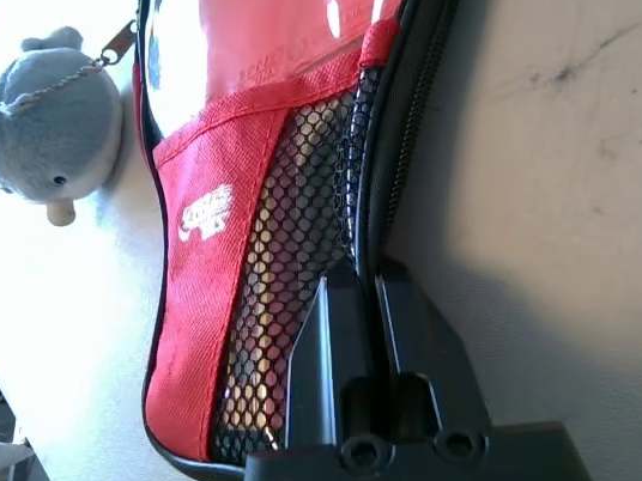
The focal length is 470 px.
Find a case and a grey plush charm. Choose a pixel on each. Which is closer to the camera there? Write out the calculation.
Case: at (256, 162), depth ≈ 15.9 cm
Grey plush charm: at (54, 125), depth ≈ 25.2 cm
Compare the depths: 15.9 < 25.2
Closer: case
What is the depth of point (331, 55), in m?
0.158
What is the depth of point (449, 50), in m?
0.142
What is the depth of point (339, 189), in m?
0.131
